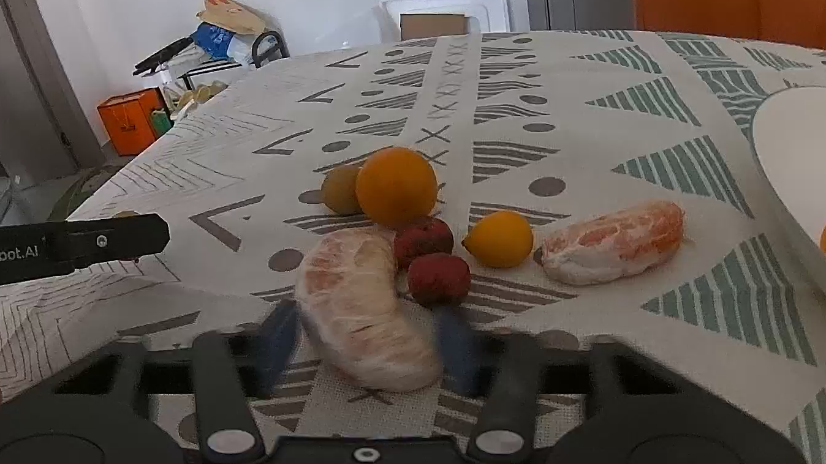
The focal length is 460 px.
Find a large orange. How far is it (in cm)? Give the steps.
Location: (396, 182)
Edges: (358, 201), (433, 170)
Apparent size = sqrt((433 - 358)^2 + (201 - 170)^2) = 81 px
Physical size: about 3.7 cm
Depth = focal length * physical size / apparent size = 460 * 3.7 / 81 = 21.0 cm
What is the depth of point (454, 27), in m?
1.536
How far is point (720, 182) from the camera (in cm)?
18.2
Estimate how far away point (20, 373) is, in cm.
18.6
